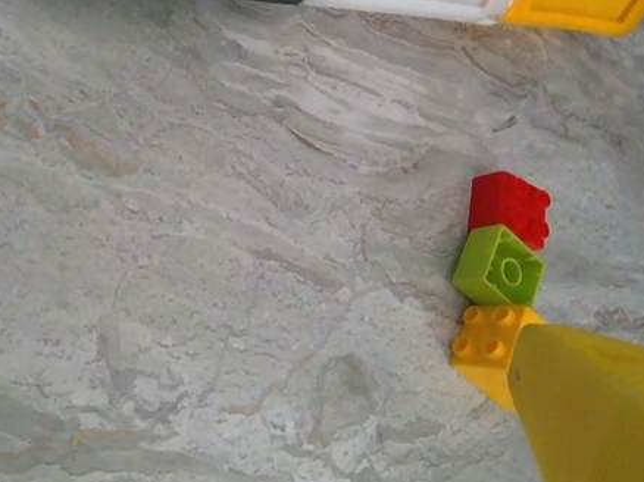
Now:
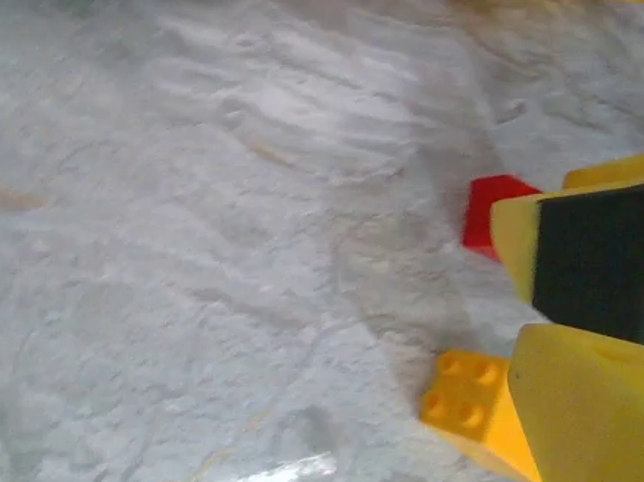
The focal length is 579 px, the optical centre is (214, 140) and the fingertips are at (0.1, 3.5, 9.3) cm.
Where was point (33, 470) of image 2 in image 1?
[129, 386]
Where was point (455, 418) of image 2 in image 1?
[481, 353]
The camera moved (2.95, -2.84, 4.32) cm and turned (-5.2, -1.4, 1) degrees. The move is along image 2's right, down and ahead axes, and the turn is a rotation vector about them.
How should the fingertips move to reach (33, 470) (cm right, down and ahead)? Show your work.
Same point in image 1: (129, 386)
Lens distortion: small
Corrected for the turn = (129, 386) rotated by (5.2, 1.4, -1) degrees = (150, 327)
Disparity in y = 327 - 470 = -143 px
Pixels from centre = 327 - 140 = 187 px
Depth = (focal length · move down - pixels from centre · move ahead) / disparity = (579 · (-2.84) - 187 · 4.32) / (-143) = (-1644.36 - 807.84) / (-143) = -2452.2 / (-143) = 17.1 cm
Right of the camera ≈ -5.4 cm
Down from the camera ≈ 9.9 cm
Offset = (right, down, depth) - fingertips = (-5.4, 9.9, 17.1) - (0.1, 3.5, 9.3) = (-5.5, 6.4, 7.8) cm
Would the fingertips close on that exact spot? no
